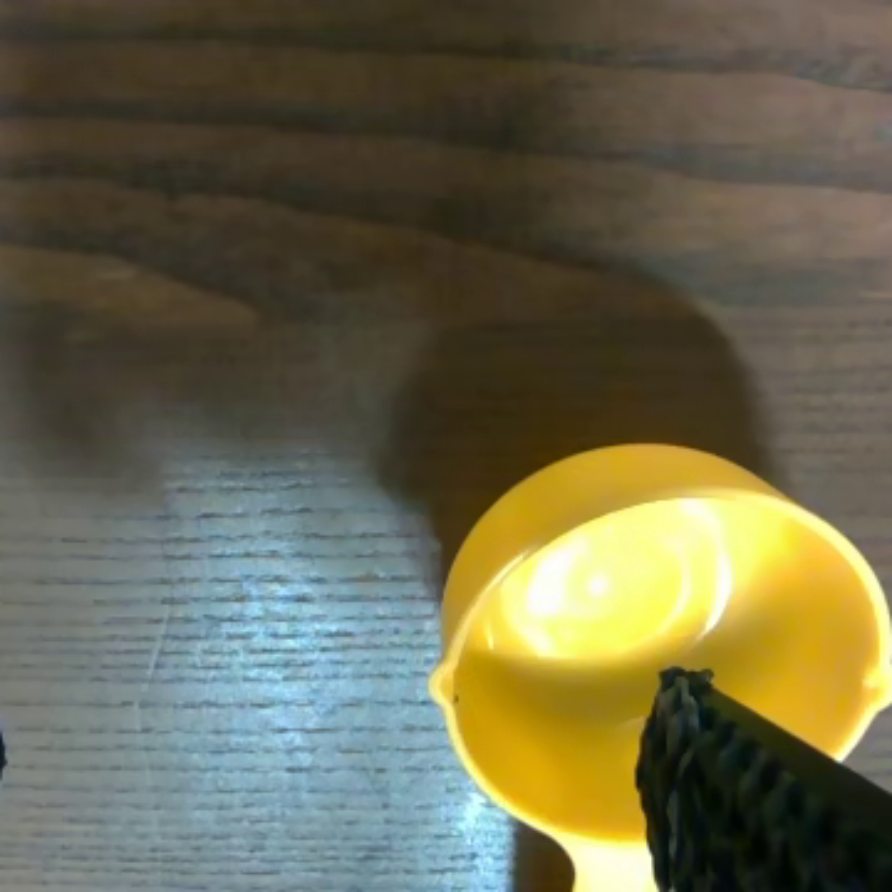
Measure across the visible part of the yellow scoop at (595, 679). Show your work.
Physical size ~ 6.1 cm
Edges: (469, 767), (823, 521)
Apparent size = sqrt((823 - 469)**2 + (767 - 521)**2) = 431 px
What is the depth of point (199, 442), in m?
0.143
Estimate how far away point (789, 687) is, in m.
0.129
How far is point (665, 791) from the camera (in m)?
0.098
